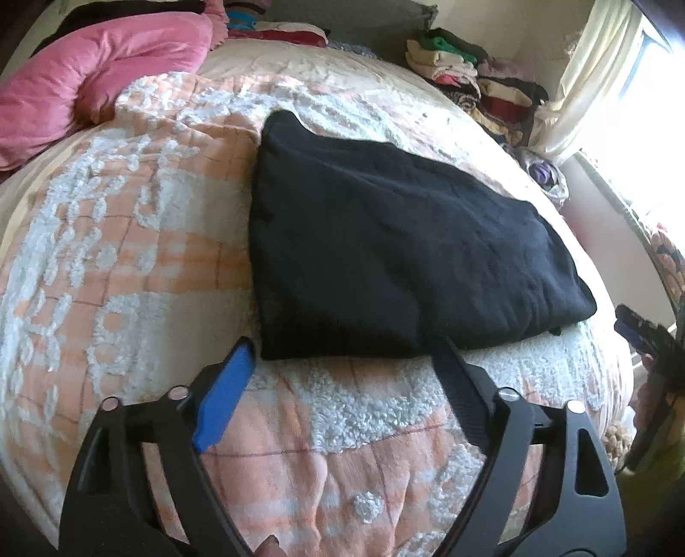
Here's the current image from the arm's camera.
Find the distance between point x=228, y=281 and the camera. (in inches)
It's roughly 5.9 inches from the lens.
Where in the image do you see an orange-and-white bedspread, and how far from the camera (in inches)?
x=129, y=266, 5.1 inches
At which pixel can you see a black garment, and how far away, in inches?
x=398, y=240, 7.0 inches
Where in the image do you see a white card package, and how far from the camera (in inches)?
I don't see any white card package in this image.
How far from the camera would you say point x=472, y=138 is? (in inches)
Around 23.8 inches.
